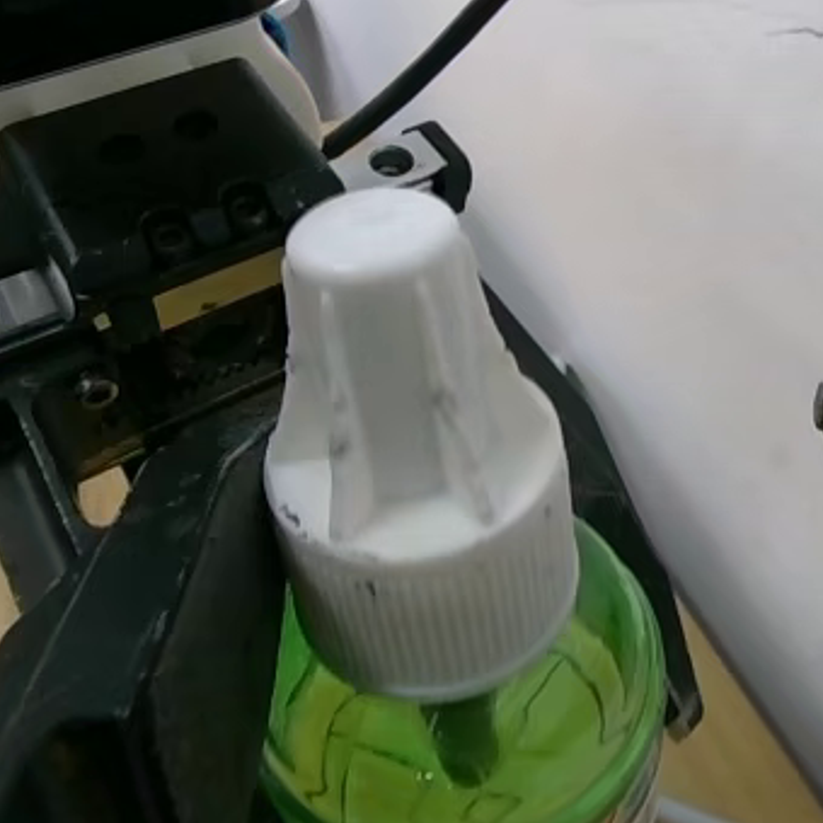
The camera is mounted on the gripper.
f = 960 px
> How much is the width of the white cap @ <417, 475>, in metres? Format: JSON
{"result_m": 0.025}
> how big is the white cap @ <417, 475> lengthwise
Answer in metres. Format: JSON
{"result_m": 0.044}
> How far is the white cap @ <417, 475> from where the picture was taken, in metres? Format: JSON
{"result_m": 0.077}
